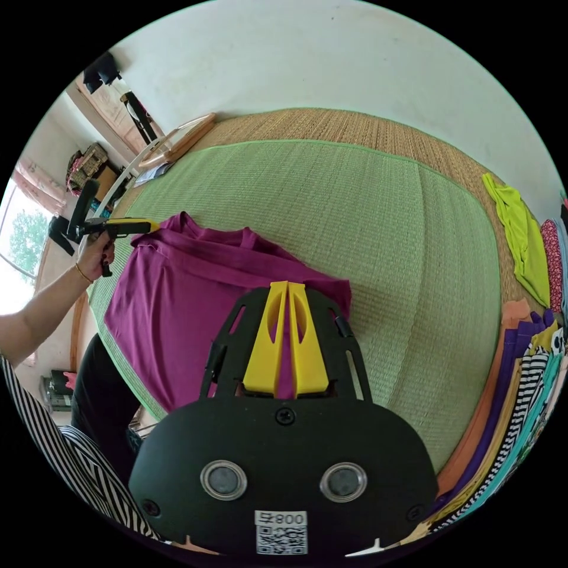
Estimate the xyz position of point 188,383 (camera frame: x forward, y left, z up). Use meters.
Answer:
(0.242, 0.165, -0.164)

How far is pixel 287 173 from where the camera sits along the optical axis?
0.325 metres

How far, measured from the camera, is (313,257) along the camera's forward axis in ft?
0.849

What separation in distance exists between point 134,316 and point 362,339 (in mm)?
485

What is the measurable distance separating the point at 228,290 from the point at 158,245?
9.98 inches

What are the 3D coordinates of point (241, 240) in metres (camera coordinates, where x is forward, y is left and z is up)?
(0.280, 0.069, 0.090)

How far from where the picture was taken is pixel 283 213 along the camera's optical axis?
0.296 m

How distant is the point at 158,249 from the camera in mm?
339

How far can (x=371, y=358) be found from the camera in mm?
199

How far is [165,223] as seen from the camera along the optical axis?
0.364 meters

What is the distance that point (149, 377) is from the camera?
256mm

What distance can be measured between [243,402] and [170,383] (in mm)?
315

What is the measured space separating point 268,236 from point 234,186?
19.5 centimetres

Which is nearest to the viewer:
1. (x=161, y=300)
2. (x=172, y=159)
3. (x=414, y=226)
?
(x=414, y=226)

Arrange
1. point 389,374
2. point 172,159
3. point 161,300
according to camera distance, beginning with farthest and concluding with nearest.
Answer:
point 172,159 > point 161,300 > point 389,374

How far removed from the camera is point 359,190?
273mm

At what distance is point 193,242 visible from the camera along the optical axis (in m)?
0.301

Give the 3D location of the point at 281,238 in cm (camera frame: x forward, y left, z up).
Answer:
(28.2, -0.1, 9.3)

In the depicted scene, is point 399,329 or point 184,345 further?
point 184,345

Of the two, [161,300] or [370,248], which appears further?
[161,300]

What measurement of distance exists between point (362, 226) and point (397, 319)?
0.163m

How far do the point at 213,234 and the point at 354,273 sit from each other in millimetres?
267

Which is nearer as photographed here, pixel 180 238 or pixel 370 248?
pixel 370 248
